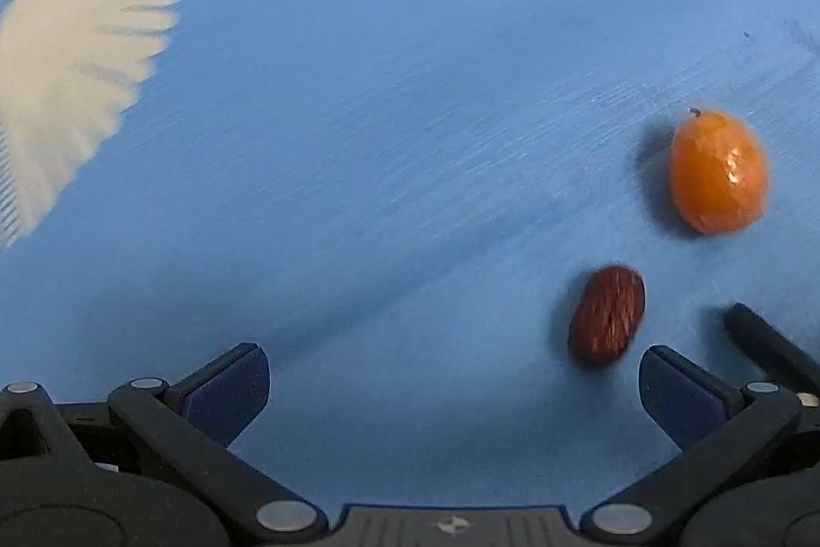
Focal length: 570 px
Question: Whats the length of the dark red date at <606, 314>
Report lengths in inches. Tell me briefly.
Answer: Measured along its longest side, the dark red date at <606, 314> is about 1.3 in.

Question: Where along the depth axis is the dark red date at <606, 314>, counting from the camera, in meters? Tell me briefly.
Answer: Looking through the camera, the dark red date at <606, 314> is about 0.165 m away.

